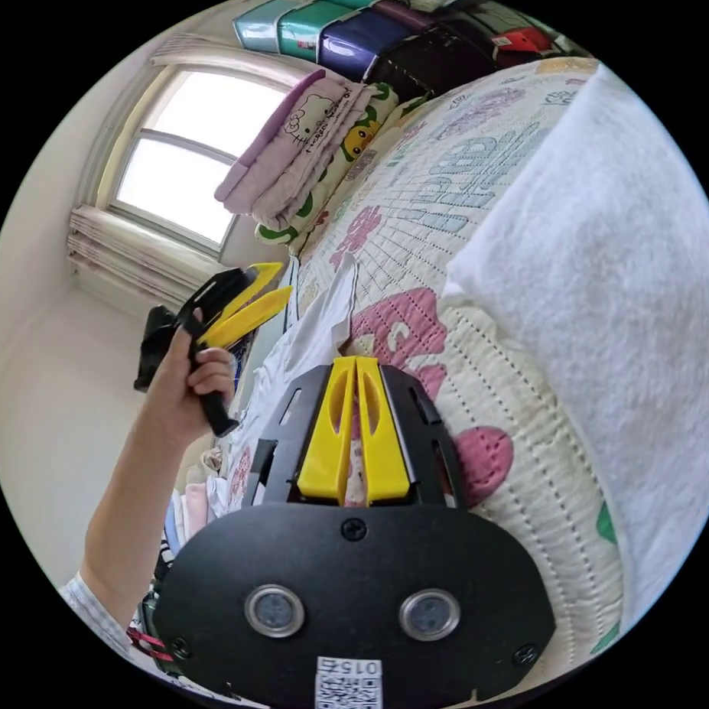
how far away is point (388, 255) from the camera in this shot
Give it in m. 0.255 metres
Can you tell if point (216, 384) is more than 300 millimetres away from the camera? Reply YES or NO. NO
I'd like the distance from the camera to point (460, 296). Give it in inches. 3.4 inches
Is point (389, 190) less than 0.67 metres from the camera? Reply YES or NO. YES
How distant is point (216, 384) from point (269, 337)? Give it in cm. 59.5 centimetres
